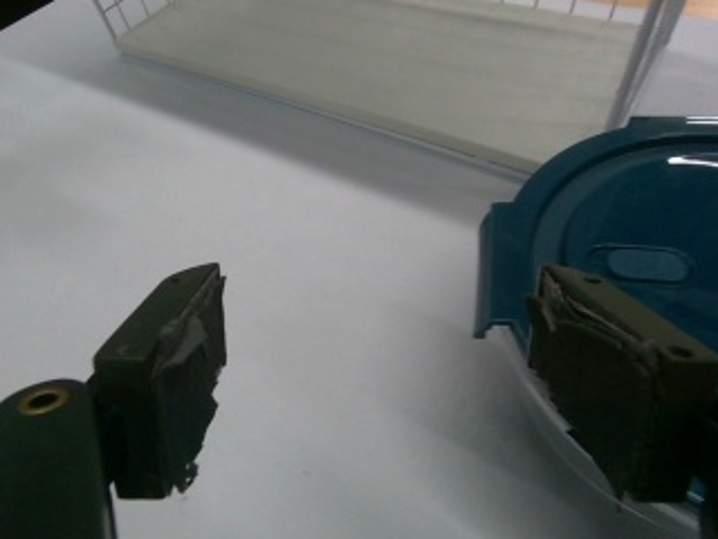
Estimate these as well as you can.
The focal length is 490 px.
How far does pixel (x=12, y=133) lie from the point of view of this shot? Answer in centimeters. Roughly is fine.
Depth: 36 cm.
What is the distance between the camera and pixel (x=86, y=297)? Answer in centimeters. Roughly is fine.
26 cm.
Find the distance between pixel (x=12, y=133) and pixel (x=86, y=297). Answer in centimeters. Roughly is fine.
20 cm or so.
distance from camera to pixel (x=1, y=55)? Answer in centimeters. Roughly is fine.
Around 44 cm.
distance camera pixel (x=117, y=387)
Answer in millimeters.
Somewhere near 66 mm.
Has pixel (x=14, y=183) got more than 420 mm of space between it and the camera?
no
